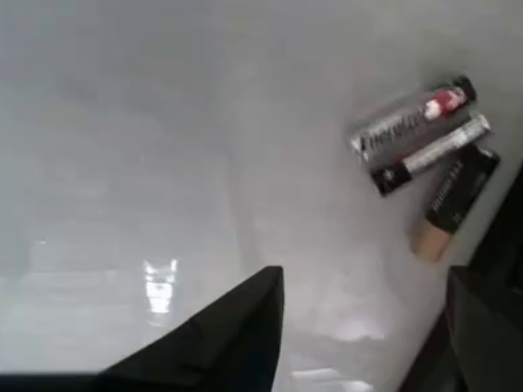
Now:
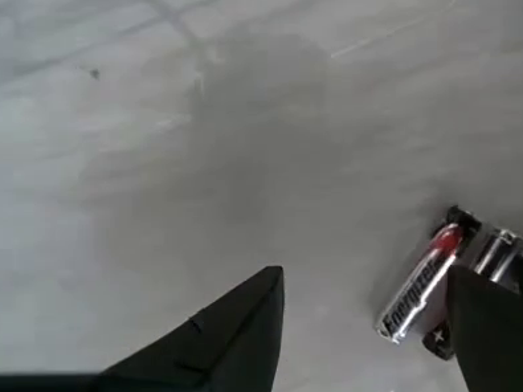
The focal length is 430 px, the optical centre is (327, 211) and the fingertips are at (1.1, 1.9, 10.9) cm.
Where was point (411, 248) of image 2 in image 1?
[405, 92]
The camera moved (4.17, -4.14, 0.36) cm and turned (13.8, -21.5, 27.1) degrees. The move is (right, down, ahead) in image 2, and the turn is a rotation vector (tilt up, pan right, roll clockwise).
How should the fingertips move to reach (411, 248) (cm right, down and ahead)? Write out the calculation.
Same point in image 1: (405, 92)
Lens distortion: small
Corrected for the turn = (405, 92) rotated by (-13.8, 21.5, -27.1) degrees = (531, 125)
Shift in y = 125 − 248 = -123 px
Pixels from centre = 125 − 211 = -86 px
Depth = (focal length × move down − pixels from centre × move ahead) / shift = (430 × (-4.14) − (-86) × 0.36) / (-123) = (-1780.2 − (-30.96)) / (-123) = -1749.24 / (-123) = 14.2 cm
Right of the camera = (x − centre x) × depth / focal length = (411 − 327) × 14.2 / 430 = 2.8 cm
Down from the camera = (y − centre y) × depth / focal length = (248 − 211) × 14.2 / 430 = 1.2 cm
From the fingertips = (right, down, depth) − fingertips = (2.8, 1.2, 14.2) − (1.1, 1.9, 10.9) = (1.7, -0.7, 3.3) cm
Would closing now pinch that exact spot? no
